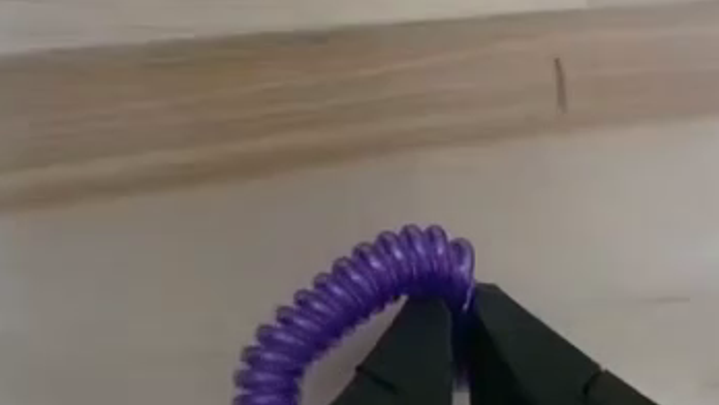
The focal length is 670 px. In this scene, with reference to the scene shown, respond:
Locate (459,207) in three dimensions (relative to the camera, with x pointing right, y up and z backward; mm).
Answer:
(18, -1, -118)

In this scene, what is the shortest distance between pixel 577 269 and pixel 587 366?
0.168 ft

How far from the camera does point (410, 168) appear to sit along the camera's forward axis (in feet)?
0.380

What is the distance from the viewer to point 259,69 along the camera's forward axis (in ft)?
0.358

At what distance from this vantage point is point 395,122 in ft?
0.373

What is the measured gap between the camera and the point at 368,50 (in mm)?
111

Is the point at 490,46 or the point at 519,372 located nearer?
the point at 519,372

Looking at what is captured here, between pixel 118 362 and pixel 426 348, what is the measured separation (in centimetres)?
6.1

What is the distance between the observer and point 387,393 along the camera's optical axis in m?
0.069

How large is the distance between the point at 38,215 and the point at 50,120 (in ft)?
0.051

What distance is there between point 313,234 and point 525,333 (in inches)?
1.74

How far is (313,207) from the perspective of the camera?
0.377 feet

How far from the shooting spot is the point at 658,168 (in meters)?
0.122

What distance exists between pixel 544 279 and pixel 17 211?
0.298ft

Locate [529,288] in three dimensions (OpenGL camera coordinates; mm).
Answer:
(32, -16, -123)

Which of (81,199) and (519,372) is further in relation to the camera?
(81,199)

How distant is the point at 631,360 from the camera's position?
130 millimetres

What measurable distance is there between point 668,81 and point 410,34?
49mm

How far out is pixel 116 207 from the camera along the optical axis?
111 mm

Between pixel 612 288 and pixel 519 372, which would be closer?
pixel 519 372

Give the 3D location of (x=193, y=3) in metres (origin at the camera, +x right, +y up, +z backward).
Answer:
(-0.026, 0.031, -0.106)
